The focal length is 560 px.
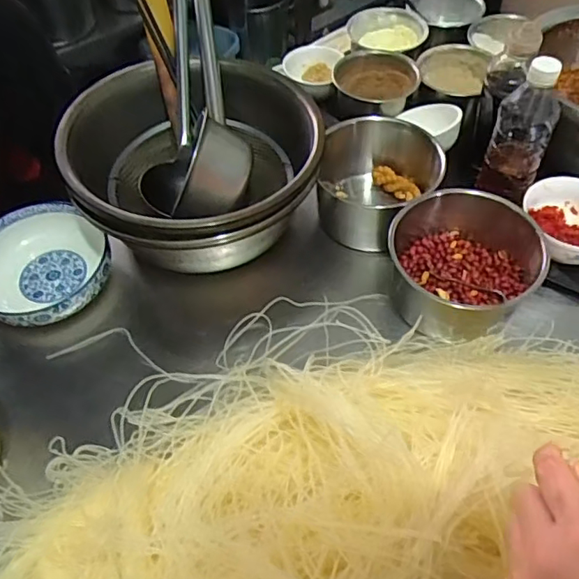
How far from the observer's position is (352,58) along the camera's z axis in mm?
879

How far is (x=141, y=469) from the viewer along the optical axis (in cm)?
48.2

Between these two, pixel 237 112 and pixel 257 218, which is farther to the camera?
pixel 237 112

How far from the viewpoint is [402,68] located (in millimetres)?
866

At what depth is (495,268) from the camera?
699 mm

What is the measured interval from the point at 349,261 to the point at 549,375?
0.286 meters

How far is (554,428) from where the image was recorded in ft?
1.734

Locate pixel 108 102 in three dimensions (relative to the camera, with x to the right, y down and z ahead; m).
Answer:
(-0.260, -0.269, 0.798)

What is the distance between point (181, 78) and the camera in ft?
2.503

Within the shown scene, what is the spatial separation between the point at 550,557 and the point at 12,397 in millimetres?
572

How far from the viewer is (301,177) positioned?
663 mm

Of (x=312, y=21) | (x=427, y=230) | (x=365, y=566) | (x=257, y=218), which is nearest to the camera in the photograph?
(x=365, y=566)

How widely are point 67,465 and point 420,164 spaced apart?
0.601 m

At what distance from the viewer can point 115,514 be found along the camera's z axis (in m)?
0.458

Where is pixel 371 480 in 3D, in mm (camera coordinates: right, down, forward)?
(63, 146, 425)

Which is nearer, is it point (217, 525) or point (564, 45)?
point (217, 525)

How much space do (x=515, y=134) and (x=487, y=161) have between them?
47 mm

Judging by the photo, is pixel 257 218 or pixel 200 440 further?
pixel 257 218

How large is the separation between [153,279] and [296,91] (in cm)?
31.5

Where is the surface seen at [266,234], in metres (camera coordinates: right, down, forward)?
(-0.027, -0.066, 0.675)

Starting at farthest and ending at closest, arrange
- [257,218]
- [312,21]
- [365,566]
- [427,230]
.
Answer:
1. [312,21]
2. [427,230]
3. [257,218]
4. [365,566]

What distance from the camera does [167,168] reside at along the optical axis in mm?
745

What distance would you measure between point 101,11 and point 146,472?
1560mm
